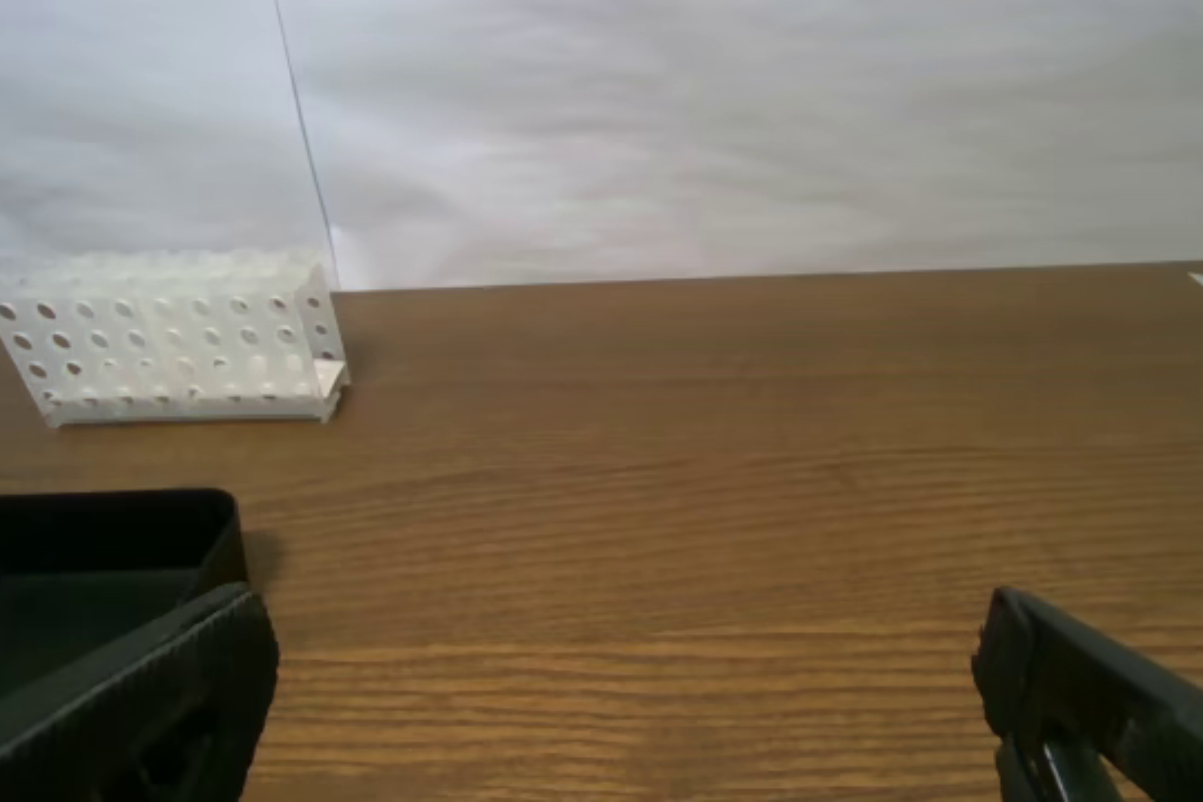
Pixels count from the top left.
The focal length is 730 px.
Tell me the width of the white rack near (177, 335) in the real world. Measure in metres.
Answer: 0.103 metres.
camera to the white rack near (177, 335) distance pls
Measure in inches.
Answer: 16.9 inches.
